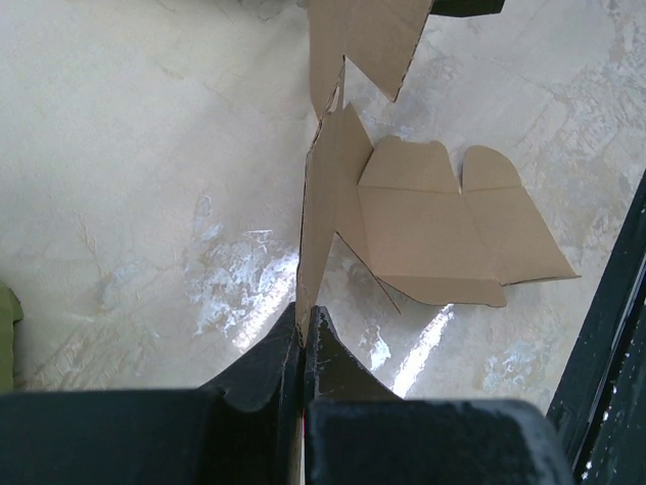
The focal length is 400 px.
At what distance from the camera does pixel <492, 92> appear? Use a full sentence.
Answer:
Along the camera's viewing axis, pixel <492, 92> is 40.8 centimetres out.
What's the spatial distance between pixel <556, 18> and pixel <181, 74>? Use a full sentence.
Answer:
The segment joining pixel <556, 18> and pixel <181, 74> has a length of 42.1 centimetres.
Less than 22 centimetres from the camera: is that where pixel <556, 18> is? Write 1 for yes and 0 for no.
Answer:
0
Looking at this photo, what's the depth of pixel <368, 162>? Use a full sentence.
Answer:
The camera sees pixel <368, 162> at a depth of 36.5 centimetres.
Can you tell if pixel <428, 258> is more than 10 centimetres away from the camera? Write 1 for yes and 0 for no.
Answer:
1
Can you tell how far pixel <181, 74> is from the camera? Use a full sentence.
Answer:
Seen from the camera, pixel <181, 74> lies at a depth of 37.6 centimetres.
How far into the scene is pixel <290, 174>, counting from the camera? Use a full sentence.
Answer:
The camera depth at pixel <290, 174> is 35.6 centimetres.
